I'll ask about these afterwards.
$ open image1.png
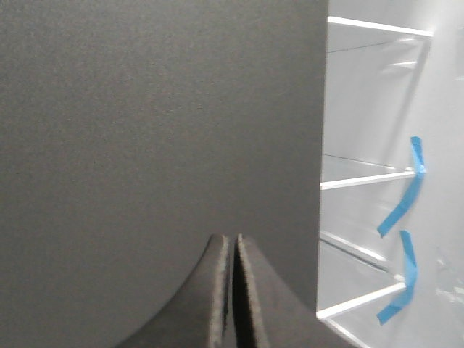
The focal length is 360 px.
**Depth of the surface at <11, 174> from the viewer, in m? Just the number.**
0.282

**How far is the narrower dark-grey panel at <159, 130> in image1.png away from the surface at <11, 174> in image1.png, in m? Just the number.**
0.123

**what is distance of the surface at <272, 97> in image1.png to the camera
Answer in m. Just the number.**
0.390

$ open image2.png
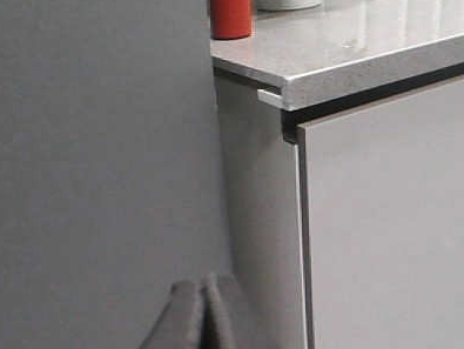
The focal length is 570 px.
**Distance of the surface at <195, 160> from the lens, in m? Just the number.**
0.716

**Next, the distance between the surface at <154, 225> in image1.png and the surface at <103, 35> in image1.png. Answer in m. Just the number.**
0.175

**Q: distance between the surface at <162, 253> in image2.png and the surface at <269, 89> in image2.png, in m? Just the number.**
0.263

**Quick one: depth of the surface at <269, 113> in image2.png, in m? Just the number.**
0.808

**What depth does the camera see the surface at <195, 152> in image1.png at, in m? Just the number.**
0.355

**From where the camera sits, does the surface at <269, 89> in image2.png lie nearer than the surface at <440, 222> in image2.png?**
Yes.

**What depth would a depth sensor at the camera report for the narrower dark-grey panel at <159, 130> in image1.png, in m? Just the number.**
0.333

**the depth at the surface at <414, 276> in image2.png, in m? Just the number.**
1.016

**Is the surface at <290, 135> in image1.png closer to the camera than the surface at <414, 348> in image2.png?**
Yes.

